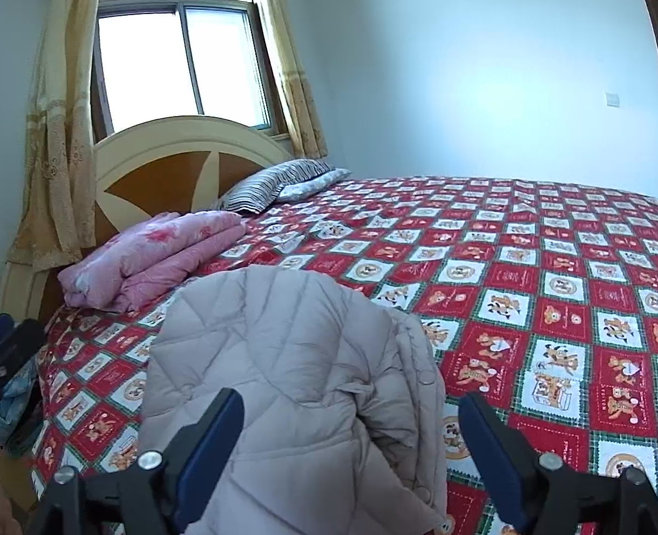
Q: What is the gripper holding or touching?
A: Nothing clearly; its jaws are open near a grey quilt
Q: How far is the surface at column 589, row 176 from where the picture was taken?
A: 167 cm.
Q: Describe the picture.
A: A bedroom with a large bed under a red and white patterned cover, with a folded pink blanket, pillows and a bunched grey quilt on it, a curtained window behind, and open black gripper jaws in front.
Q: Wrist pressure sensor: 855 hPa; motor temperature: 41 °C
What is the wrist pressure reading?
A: 855 hPa
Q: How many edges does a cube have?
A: 12 edges
